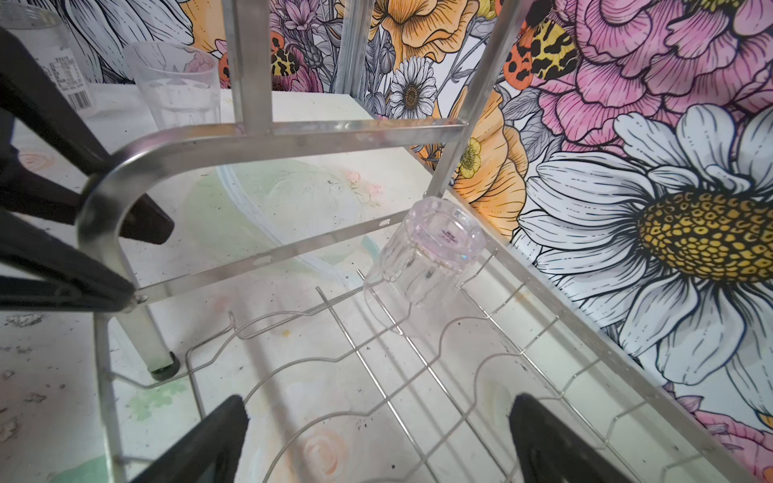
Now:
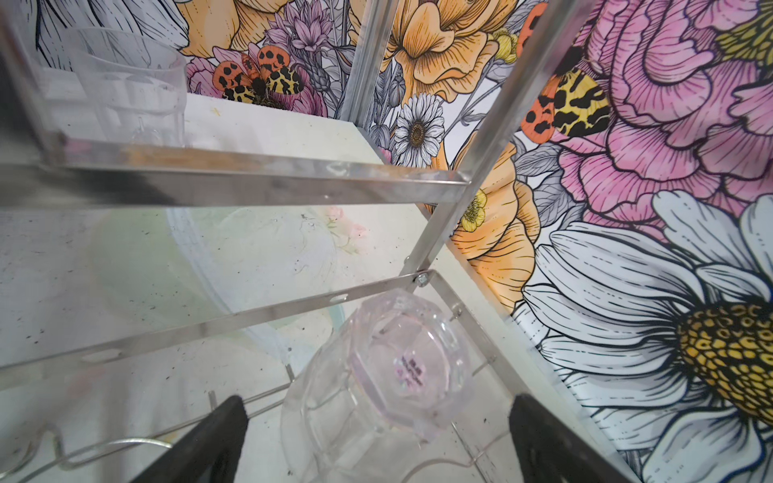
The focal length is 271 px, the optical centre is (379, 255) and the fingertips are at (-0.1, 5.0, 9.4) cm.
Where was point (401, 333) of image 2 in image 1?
[442, 221]
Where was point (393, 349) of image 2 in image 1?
[437, 227]
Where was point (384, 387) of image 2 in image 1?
[437, 241]
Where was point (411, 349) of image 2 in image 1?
[446, 227]
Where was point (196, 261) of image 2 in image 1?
[261, 225]
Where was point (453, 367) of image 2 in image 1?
[476, 235]
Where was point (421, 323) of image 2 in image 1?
[448, 217]
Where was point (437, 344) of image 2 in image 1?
[460, 227]
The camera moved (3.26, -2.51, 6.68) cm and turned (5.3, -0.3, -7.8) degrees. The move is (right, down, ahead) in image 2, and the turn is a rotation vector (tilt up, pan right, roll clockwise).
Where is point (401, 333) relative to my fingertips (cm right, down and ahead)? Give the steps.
In image 1: (442, 221)
Lens distortion: small, but non-square pixels can throw off triangulation
Depth by eye ≈ 9.9 cm
Right of the camera ≈ 0.8 cm
Down from the camera ≈ 2.7 cm
Offset = (right, down, depth) - fingertips = (0.8, 2.7, 9.9) - (-0.1, 5.0, 9.4) = (0.9, -2.3, 0.5) cm
If I closed now, would that point be between the fingertips? no
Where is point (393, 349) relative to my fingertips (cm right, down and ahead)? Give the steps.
In image 1: (437, 227)
Lens distortion: small, but non-square pixels can throw off triangulation
Depth by eye ≈ 9.6 cm
Right of the camera ≈ 0.5 cm
Down from the camera ≈ 3.1 cm
Offset = (right, down, depth) - fingertips = (0.5, 3.1, 9.6) - (-0.1, 5.0, 9.4) = (0.6, -1.9, 0.2) cm
If I closed now, would that point be between the fingertips? maybe
